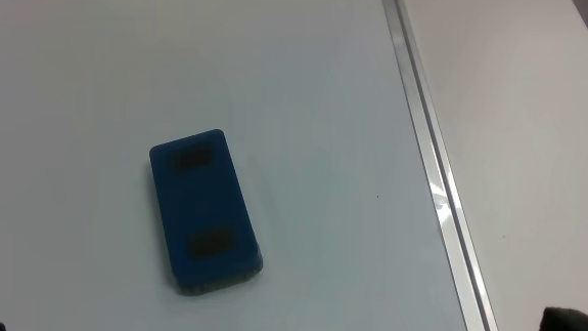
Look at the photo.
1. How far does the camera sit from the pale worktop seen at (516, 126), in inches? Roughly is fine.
17 in.
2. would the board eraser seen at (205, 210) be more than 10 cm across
No.
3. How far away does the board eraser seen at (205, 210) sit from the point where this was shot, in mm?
401 mm.
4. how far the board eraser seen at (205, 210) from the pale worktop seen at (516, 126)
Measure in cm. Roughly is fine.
23 cm.
